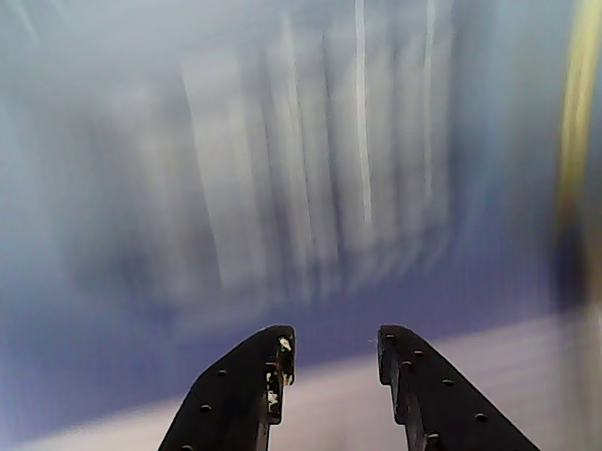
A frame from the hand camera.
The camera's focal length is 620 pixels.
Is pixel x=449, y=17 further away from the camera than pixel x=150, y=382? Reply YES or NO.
NO
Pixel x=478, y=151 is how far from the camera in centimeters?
Estimated at 21.4 centimetres.
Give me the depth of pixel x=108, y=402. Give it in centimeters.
I'd estimate 22.0 centimetres.
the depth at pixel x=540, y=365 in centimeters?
Maybe 25.7 centimetres.
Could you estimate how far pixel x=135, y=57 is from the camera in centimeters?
I'd say 17.2 centimetres.
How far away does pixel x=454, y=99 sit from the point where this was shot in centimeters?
Roughly 20.3 centimetres from the viewpoint.
